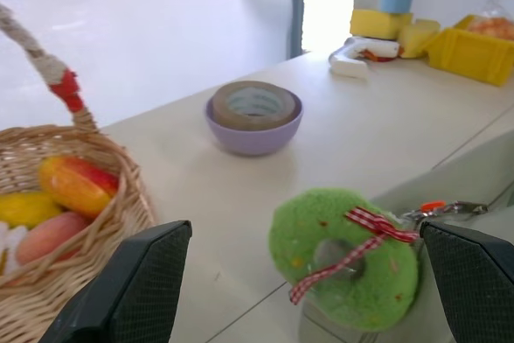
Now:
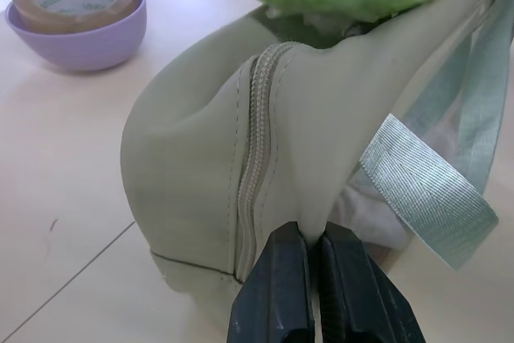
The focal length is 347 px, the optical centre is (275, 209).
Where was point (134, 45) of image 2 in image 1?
[285, 141]
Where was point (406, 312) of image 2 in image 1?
on the gripper
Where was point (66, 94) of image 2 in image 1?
[228, 170]
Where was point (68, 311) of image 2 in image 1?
out of view
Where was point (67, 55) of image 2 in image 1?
[238, 144]
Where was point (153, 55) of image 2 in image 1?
[295, 148]
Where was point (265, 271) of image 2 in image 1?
on the gripper
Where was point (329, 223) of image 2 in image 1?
on the gripper
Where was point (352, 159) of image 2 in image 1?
moved
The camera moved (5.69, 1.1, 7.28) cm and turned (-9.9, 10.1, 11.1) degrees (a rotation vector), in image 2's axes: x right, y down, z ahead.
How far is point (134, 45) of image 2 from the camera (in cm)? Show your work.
Same point in image 1: (285, 141)
Lens distortion: small
With the camera's turn undone = (285, 141) rotated by (9.9, -10.1, -11.1) degrees = (202, 80)
Parallax in x = 202 - 134 = 68 px
Pixels from centre = 202 - 275 = -73 px
Depth = (focal length × move right - pixels from centre × move ahead) / parallax = (347 × 5.69 - (-73) × 7.28) / 68 = (1974.43 - (-531.44)) / 68 = 2505.87 / 68 = 36.9 cm
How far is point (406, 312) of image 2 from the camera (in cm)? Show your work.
Same point in image 1: it moves with the camera, so can't triangulate
Depth by eye ≈ 6.5 cm
